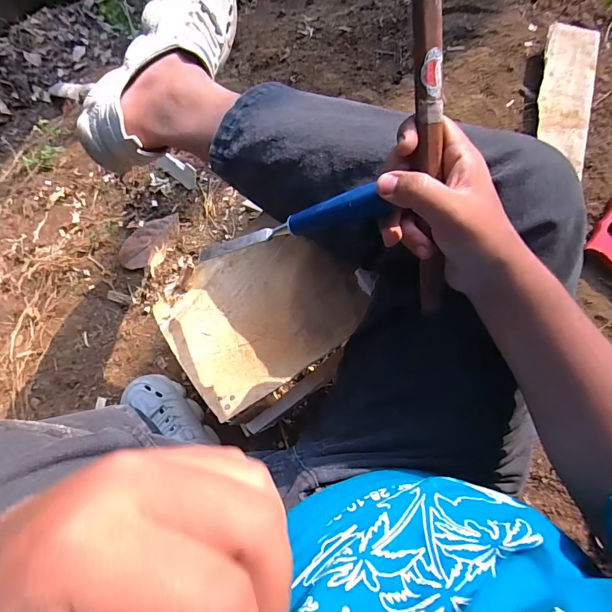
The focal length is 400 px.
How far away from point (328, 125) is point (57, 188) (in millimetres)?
933

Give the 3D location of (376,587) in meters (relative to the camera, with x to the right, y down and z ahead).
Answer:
(0.043, 0.172, 0.244)

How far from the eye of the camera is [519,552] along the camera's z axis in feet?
0.835

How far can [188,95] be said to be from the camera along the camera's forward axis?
0.437 m

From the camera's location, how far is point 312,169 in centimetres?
37.0

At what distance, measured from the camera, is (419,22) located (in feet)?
0.880

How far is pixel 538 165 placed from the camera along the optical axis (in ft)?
1.045

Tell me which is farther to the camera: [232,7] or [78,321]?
[78,321]

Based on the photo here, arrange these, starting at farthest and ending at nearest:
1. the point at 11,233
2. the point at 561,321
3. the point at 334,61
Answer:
the point at 11,233 > the point at 334,61 > the point at 561,321

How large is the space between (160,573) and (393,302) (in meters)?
0.295

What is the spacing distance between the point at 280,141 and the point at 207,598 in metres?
0.365

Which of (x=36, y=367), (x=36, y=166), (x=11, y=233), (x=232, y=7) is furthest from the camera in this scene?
(x=36, y=166)

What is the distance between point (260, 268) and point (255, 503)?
341mm

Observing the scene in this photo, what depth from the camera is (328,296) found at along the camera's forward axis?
44.5cm

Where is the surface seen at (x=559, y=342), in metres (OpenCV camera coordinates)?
(0.179, 0.026, 0.282)

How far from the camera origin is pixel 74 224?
85.6 centimetres

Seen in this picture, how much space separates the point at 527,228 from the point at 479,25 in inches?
26.57

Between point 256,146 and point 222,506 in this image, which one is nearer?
point 222,506

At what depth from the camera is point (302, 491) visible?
0.351m

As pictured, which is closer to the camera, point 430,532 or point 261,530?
point 261,530

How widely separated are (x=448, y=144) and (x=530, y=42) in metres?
0.645

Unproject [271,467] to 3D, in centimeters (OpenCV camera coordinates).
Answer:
(-3.6, 17.0, 42.1)

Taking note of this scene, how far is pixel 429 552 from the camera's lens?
0.255 meters
